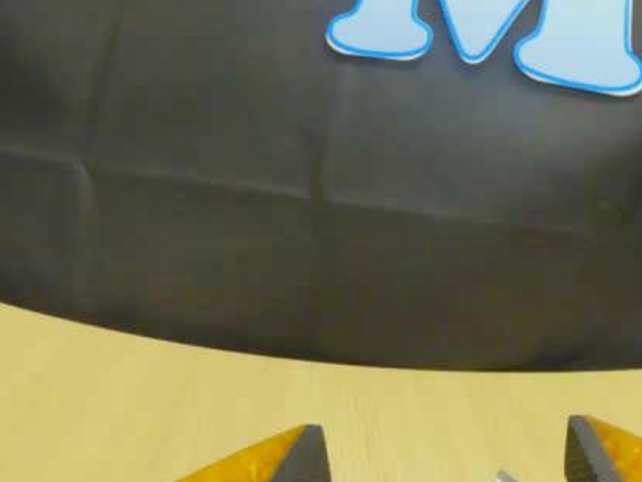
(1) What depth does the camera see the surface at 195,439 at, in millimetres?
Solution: About 423 millimetres
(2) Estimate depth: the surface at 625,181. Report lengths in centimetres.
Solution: About 60.6 centimetres
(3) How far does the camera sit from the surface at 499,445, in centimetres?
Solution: About 44.0 centimetres
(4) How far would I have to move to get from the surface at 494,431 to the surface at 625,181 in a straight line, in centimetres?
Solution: About 43.8 centimetres
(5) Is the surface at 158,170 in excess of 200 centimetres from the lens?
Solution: No
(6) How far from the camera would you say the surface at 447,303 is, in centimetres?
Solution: About 67.0 centimetres
